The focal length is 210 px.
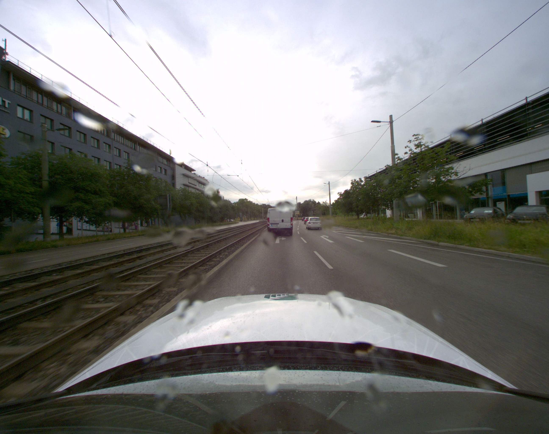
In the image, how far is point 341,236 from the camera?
15.6 metres

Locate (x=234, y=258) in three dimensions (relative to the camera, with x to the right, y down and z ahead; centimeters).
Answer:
(-160, 156, 754)

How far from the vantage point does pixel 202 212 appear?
178ft

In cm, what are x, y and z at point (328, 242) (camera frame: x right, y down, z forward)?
(285, 151, 1161)

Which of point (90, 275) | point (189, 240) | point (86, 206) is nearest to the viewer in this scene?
point (90, 275)

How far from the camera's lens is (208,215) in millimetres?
59467

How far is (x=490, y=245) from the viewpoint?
837 centimetres

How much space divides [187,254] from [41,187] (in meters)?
21.2

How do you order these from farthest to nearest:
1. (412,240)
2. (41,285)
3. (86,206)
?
(86,206), (412,240), (41,285)

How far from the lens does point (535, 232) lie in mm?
7645

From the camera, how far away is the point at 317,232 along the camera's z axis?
18836mm

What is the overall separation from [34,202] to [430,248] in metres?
27.6

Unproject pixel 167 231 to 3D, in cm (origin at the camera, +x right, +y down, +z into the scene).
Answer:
(-1809, 257, 3341)

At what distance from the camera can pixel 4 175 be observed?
15.7m

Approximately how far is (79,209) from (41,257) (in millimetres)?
15230

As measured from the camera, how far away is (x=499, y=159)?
24.7 m

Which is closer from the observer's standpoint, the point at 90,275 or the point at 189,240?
the point at 90,275

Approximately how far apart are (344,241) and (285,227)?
486 cm

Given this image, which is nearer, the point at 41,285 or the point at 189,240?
the point at 41,285

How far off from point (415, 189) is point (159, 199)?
37933 millimetres

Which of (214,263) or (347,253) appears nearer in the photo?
(214,263)

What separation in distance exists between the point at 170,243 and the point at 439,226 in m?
16.6

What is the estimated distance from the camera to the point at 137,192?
29.0 metres
